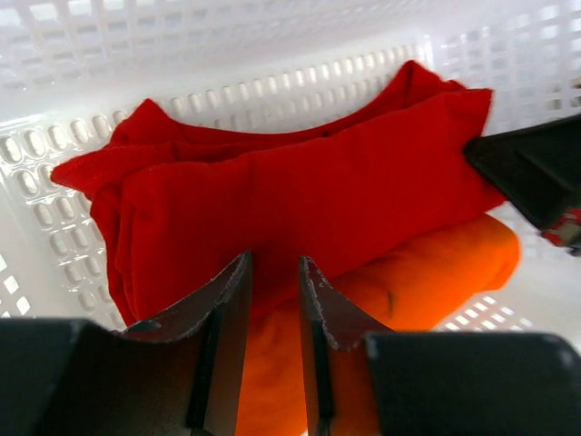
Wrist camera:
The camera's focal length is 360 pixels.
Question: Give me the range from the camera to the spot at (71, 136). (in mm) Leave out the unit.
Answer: 168

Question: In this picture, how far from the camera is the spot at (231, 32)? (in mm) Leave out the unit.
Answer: 193

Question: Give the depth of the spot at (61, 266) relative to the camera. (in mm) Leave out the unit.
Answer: 175

